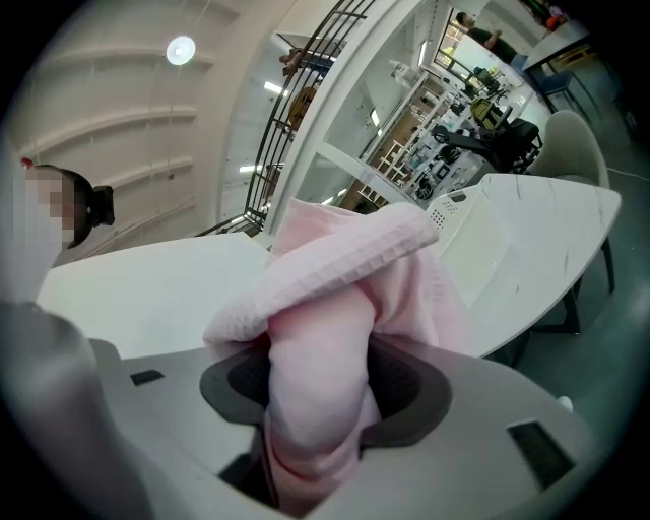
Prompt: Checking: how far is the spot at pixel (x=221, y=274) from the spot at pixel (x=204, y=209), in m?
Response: ~5.404 meters

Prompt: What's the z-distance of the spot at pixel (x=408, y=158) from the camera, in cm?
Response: ~211.0 centimeters

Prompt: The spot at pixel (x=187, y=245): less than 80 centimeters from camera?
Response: no

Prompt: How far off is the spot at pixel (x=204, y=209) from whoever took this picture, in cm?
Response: ~471.7 centimeters

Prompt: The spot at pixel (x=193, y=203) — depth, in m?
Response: ~4.683 meters

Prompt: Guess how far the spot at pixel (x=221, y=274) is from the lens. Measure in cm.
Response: ~115.0 centimeters

